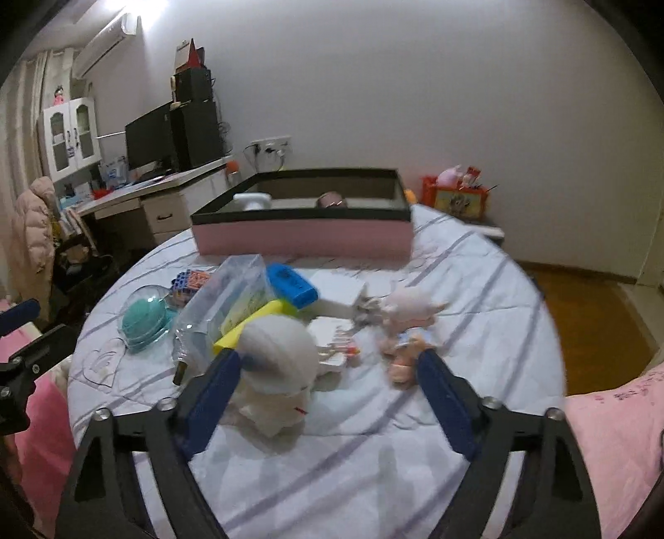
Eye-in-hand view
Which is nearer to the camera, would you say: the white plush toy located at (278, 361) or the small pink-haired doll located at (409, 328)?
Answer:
the white plush toy
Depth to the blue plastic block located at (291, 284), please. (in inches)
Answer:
7.8 in
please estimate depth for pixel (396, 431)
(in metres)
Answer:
0.127 m
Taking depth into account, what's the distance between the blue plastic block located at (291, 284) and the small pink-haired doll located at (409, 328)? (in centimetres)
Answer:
9.4 cm
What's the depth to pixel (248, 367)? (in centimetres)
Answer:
11.4 cm
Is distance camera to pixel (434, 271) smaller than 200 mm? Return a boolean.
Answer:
false
